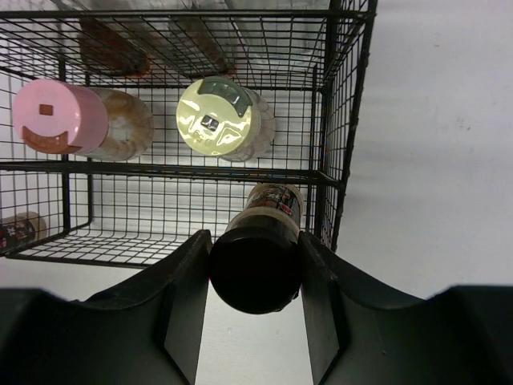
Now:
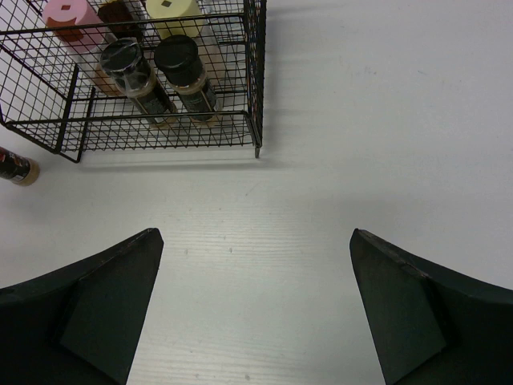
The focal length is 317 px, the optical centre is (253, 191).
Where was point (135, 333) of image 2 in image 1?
on the gripper
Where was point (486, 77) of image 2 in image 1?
out of view
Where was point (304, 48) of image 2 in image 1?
[379, 78]
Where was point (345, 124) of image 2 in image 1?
[418, 200]
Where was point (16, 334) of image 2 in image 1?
on the gripper
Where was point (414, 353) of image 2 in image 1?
on the gripper
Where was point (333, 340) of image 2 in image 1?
out of view
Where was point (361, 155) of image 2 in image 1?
[431, 240]
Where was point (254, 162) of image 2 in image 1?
hidden
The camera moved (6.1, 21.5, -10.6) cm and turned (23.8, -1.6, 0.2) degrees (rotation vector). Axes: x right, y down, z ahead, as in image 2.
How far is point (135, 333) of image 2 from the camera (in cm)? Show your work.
In image 1: it moves with the camera, so can't triangulate
Estimated depth ~ 11.9 cm
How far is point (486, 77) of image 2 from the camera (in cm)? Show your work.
In image 1: out of view, so can't triangulate
Estimated depth ~ 37.7 cm
